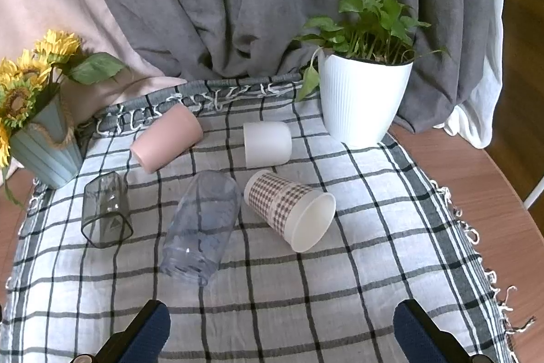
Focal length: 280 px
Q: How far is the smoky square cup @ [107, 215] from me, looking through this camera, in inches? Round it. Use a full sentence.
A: Measured from the camera, the smoky square cup @ [107, 215] is 15 in away.
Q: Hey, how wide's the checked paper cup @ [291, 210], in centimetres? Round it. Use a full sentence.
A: Side to side, the width of the checked paper cup @ [291, 210] is about 6 cm.
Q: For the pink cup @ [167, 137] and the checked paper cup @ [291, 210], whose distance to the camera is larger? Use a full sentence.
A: In this photo, of the pink cup @ [167, 137] and the checked paper cup @ [291, 210], the more distant one is the pink cup.
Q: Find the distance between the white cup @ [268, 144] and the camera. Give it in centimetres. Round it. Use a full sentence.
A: In camera coordinates, the white cup @ [268, 144] has a depth of 37 cm.
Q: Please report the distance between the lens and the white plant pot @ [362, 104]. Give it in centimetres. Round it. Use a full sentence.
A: The white plant pot @ [362, 104] has a depth from the camera of 36 cm.
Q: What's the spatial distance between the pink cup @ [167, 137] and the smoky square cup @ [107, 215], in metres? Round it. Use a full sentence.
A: The vector from the pink cup @ [167, 137] to the smoky square cup @ [107, 215] has a length of 0.15 m.
